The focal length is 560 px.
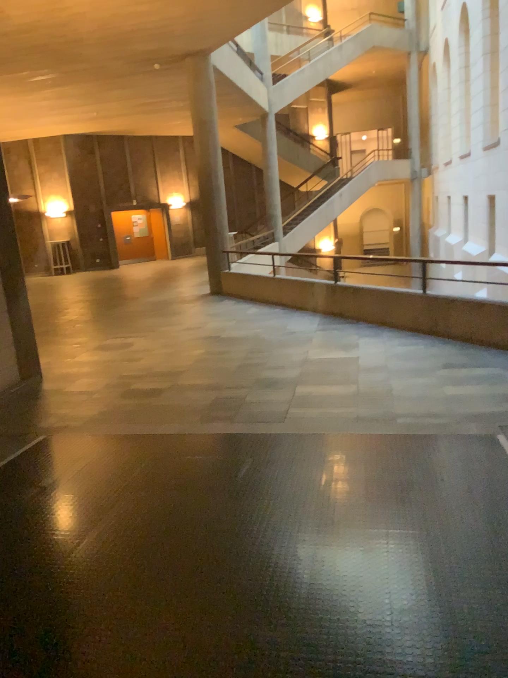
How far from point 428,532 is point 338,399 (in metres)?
2.20

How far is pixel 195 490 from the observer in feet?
11.3

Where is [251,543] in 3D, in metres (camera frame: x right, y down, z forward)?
(-0.01, 1.06, 2.79)

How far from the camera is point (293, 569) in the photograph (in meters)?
2.54

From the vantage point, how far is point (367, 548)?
2672 mm

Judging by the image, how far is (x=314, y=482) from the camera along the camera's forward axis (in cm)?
344

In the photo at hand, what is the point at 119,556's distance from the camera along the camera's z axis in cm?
275

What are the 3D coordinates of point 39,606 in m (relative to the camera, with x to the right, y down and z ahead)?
(-0.93, 1.20, 2.42)

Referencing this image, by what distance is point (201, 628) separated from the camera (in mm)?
2213

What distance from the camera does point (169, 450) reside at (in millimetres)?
4137

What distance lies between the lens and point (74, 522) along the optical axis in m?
3.13

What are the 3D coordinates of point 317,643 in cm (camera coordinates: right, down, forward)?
(24, 116, 207)

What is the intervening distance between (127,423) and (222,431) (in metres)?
0.89

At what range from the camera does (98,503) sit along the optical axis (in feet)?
11.0

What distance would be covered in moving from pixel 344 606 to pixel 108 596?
1.03m

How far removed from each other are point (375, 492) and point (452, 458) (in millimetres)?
732
